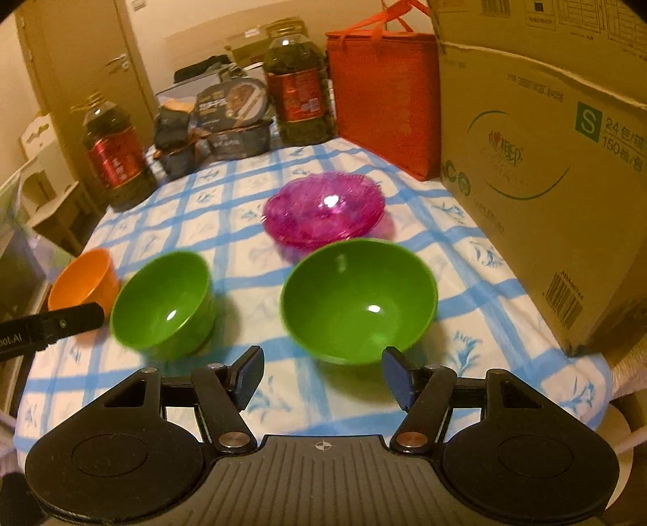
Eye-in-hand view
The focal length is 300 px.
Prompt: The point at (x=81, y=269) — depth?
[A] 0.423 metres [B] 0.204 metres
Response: A

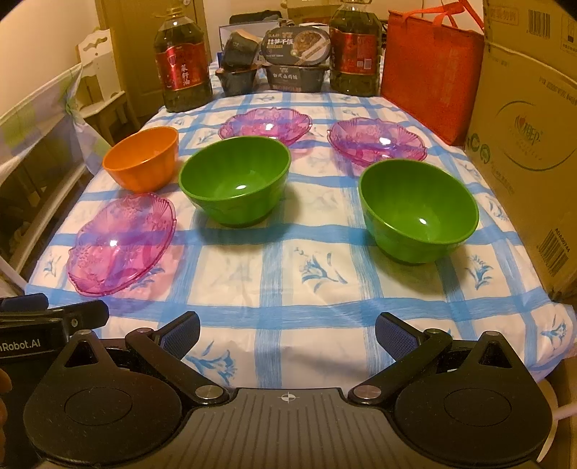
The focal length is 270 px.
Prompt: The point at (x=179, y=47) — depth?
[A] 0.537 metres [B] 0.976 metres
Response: A

